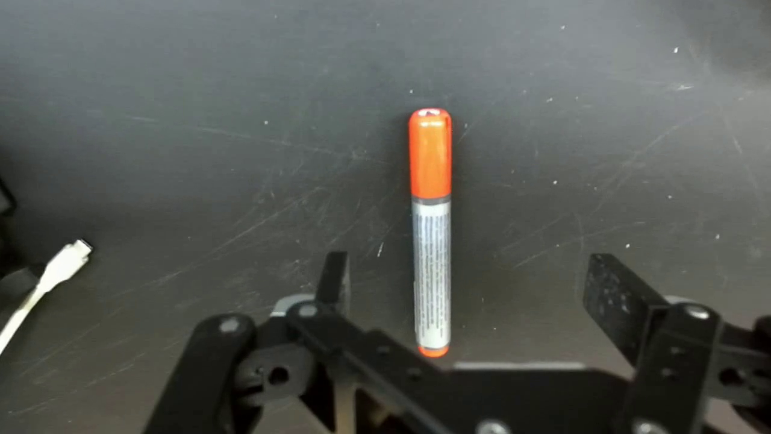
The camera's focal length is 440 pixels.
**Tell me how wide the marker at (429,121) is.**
roughly 1.7 cm

